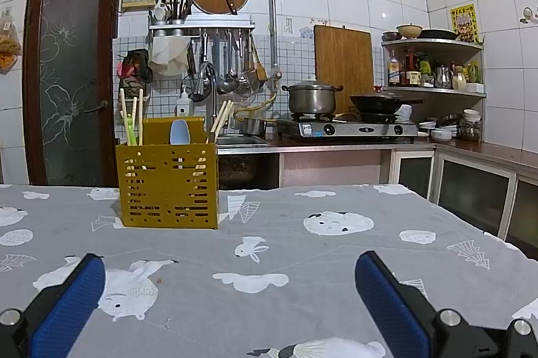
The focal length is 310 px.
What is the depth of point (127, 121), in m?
0.482
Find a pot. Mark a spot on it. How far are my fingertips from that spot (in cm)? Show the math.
Where the fingertips would meet: at (230, 248), depth ≈ 12.9 cm
Pot: at (308, 97), depth ≈ 142.9 cm
Forward = object depth − fingertip depth = 142.9 − 12.9 = 130.0 cm
Right of the fingertips ≈ 38.8 cm
Down from the fingertips ≈ -36.3 cm
Total distance = √(forward² + right² + down²) = √(130.0² + 38.8² + (-36.3)²) = 140.4 cm
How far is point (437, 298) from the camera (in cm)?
23.3
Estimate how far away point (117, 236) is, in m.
0.414
